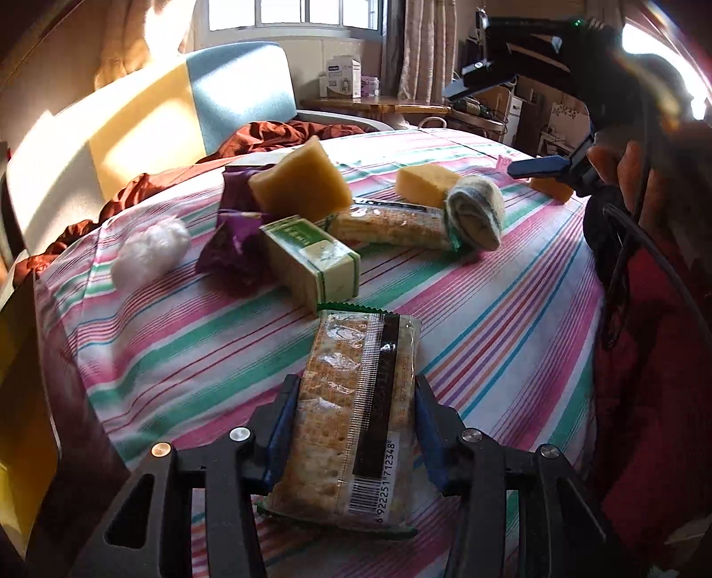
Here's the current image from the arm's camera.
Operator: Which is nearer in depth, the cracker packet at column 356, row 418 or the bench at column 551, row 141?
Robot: the cracker packet
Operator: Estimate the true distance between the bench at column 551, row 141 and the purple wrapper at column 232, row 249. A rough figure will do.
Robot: approximately 289 centimeters
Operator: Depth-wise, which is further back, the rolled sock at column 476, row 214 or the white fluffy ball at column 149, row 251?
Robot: the rolled sock
